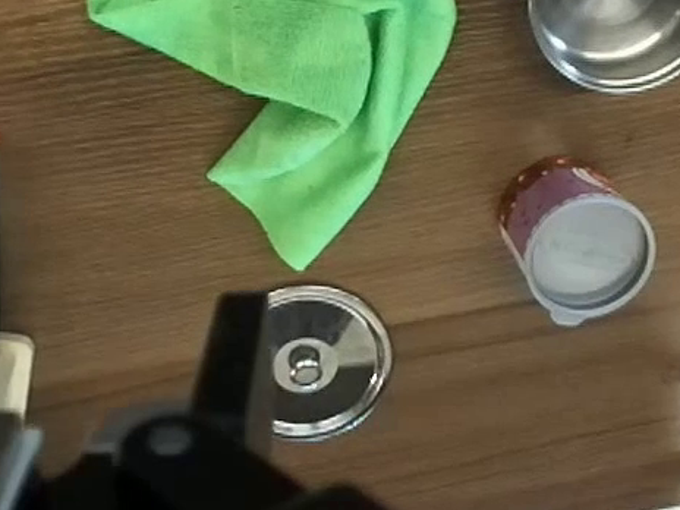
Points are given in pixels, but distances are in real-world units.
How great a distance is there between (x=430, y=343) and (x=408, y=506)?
11.2cm

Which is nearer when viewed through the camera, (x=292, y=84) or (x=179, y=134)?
(x=292, y=84)

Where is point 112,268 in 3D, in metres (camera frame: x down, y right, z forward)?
(0.007, -0.118, 0.566)

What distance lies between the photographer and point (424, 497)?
2.116 ft

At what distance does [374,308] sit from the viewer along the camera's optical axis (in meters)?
0.59

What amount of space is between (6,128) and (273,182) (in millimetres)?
131

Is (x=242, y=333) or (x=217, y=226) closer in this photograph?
(x=242, y=333)

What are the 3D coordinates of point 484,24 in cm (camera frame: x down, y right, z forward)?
(-11.4, 7.1, 52.3)

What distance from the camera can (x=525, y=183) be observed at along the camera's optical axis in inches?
21.84

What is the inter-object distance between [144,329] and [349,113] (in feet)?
0.58

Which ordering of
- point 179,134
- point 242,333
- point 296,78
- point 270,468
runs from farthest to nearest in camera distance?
point 179,134 → point 296,78 → point 242,333 → point 270,468

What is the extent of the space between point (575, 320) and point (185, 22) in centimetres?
24.6

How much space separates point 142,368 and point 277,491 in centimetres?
50.3

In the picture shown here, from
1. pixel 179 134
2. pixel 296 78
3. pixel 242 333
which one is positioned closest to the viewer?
pixel 242 333

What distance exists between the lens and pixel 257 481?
0.349 ft

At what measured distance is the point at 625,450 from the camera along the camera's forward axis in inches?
25.19

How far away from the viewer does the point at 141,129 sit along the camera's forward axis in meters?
0.53

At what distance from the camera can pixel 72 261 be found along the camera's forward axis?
562mm

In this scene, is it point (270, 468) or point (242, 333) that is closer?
point (270, 468)

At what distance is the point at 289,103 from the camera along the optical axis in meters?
0.51

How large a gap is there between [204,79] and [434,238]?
0.15 meters

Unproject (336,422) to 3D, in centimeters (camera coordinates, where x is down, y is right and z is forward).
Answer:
(9.5, -0.2, 61.3)

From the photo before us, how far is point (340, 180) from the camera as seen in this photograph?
0.55 m
